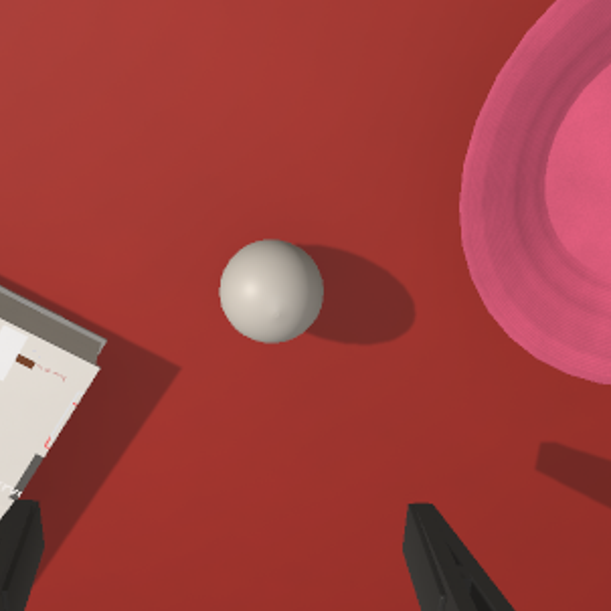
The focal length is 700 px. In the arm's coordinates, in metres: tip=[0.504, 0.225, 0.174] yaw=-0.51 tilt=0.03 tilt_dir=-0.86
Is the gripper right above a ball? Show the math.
Ball: pixel (272, 290)
Spot straight below the gripper: (213, 287)
Error right in the picture ≈ 0.018 m
Error up in the picture ≈ 0.015 m
Picture right, in the arm's axes = (cos(yaw), sin(yaw)) = (cos(-0.51), sin(-0.51)) = (0.873, -0.488)
Picture up, in the arm's axes = (-sin(yaw), cos(yaw)) = (0.488, 0.873)
Move = error right × picture right + error up × picture up = 0.018 × (0.873, -0.488) + 0.015 × (0.488, 0.873) = (0.023, 0.004) m
Target = tip + move = (0.504, 0.225) + (0.023, 0.004) = (0.527, 0.229) m
Length of the move = √(0.023² + 0.004²) = 0.023 m
Lined up (within 0.02 m)? 0.023 ≥ 0.02, so no
